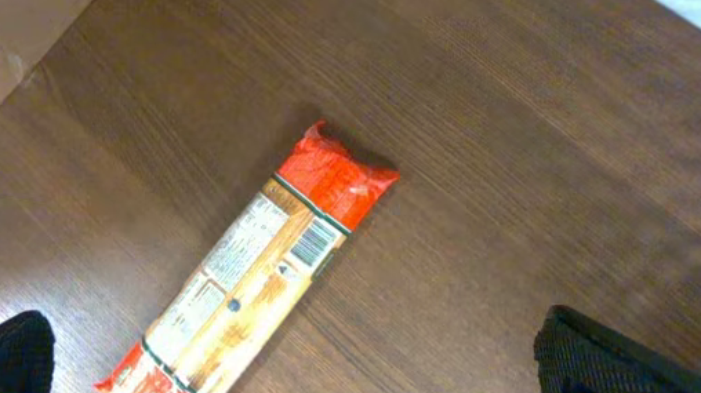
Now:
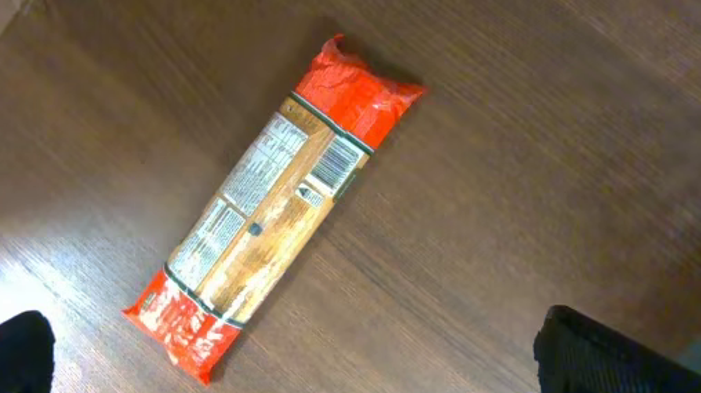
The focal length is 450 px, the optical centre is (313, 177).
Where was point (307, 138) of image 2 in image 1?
[287, 218]
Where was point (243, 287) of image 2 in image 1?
[219, 363]
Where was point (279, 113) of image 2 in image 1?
[262, 193]
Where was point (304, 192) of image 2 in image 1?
[283, 270]
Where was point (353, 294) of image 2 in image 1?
[329, 372]
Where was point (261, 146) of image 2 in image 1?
[243, 224]
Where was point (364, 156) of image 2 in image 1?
[342, 236]
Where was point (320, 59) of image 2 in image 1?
[303, 145]
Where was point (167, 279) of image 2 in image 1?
[143, 353]
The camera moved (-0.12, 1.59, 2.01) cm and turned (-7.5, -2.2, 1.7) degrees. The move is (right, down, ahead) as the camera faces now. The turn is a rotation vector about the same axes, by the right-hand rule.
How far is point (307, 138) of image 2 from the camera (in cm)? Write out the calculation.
In image 1: (287, 218)
Lens distortion: small
Corrected for the turn = (287, 218) rotated by (7.5, 2.2, -1.7) degrees = (305, 159)
Shift in y = 159 − 138 = 21 px
Pixels from centre = 159 − 177 = -18 px
Depth = (focal length × move down − pixels from centre × move ahead) ÷ shift = (450 × 1.59 − (-18) × 2.01) ÷ 21 = (715.5 − (-36.18)) ÷ 21 = 751.68 ÷ 21 = 35.8 cm
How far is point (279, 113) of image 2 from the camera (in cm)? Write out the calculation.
In image 1: (262, 193)
Lens distortion: small
Corrected for the turn = (262, 193) rotated by (7.5, 2.2, -1.7) degrees = (279, 135)
Shift in y = 135 − 113 = 22 px
Pixels from centre = 135 − 177 = -42 px
Depth = (focal length × move down − pixels from centre × move ahead) ÷ shift = (450 × 1.59 − (-42) × 2.01) ÷ 22 = (715.5 − (-84.42)) ÷ 22 = 799.92 ÷ 22 = 36.4 cm
